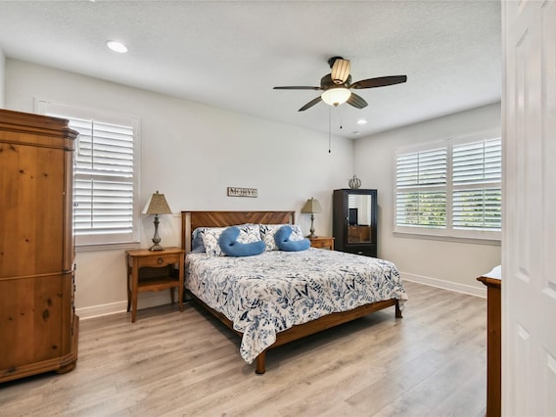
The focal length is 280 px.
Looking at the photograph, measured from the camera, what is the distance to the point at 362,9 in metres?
2.09

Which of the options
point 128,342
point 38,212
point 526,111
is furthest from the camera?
point 128,342

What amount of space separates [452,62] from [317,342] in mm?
3092

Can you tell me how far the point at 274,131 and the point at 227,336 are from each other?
331 centimetres

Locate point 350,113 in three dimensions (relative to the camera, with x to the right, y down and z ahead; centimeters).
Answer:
(113, -148, 431)

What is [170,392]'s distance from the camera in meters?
1.93

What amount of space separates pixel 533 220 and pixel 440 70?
9.12 feet

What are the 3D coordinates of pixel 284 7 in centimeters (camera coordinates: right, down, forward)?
(5, -150, 208)

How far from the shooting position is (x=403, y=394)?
189 cm

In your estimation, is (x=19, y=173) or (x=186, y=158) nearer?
(x=19, y=173)

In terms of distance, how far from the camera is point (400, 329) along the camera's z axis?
9.58ft

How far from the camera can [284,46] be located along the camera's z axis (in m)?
2.56

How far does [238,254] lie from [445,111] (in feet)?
12.3

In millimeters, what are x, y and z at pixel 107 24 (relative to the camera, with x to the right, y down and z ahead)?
(-1404, -1511, 2332)

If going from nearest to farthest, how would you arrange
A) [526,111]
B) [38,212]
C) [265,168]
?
[526,111] < [38,212] < [265,168]

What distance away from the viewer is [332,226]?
18.4 feet

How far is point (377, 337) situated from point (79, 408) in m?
2.43

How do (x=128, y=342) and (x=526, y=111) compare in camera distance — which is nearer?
(x=526, y=111)

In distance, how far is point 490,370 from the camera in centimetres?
152

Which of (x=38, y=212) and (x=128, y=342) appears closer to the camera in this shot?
(x=38, y=212)

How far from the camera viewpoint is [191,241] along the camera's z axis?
12.7ft

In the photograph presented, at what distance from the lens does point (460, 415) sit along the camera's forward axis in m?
1.70

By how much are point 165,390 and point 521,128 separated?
244cm
